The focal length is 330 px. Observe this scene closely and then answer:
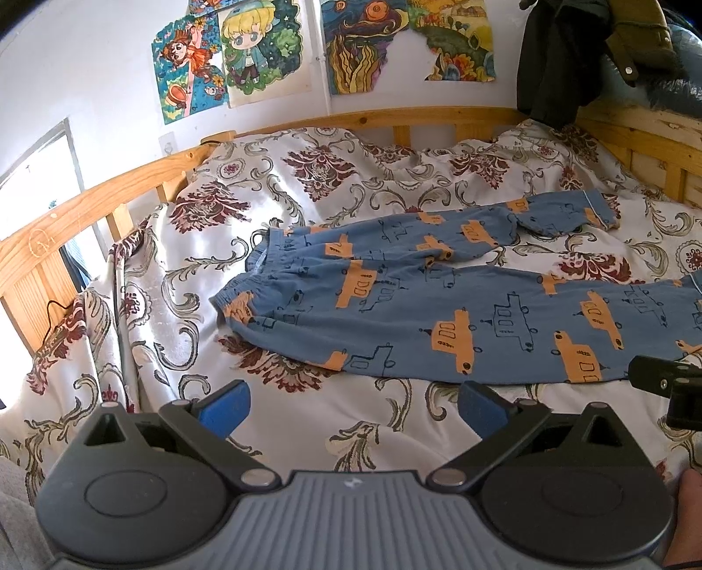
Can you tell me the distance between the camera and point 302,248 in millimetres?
445

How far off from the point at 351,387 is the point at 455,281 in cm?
19.4

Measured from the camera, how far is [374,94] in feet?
2.718

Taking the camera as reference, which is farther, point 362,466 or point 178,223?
point 178,223

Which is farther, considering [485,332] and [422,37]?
[422,37]

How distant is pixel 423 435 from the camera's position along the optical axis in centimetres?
22.6

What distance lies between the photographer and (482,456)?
0.064 meters

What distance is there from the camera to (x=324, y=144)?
2.379 ft

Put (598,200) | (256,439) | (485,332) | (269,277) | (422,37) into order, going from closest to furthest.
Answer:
(256,439) < (485,332) < (269,277) < (598,200) < (422,37)

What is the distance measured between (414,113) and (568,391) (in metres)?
0.859

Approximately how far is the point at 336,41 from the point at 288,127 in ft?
1.049

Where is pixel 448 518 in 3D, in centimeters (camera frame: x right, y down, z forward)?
(1.6, 3.7, 4.6)

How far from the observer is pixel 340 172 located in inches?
26.16

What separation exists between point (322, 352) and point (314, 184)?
453 mm

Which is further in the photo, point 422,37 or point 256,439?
point 422,37

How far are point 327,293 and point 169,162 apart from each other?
1.760ft

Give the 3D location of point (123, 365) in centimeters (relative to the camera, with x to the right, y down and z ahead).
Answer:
(-20.2, 5.4, 23.0)

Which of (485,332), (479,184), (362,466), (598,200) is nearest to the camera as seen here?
(362,466)

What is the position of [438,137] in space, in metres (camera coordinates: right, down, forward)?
(0.253, -0.496, 0.854)

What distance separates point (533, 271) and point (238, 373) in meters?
0.370

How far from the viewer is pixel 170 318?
0.298 meters

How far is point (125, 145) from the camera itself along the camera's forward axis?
2.814 ft

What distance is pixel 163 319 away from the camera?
0.956ft
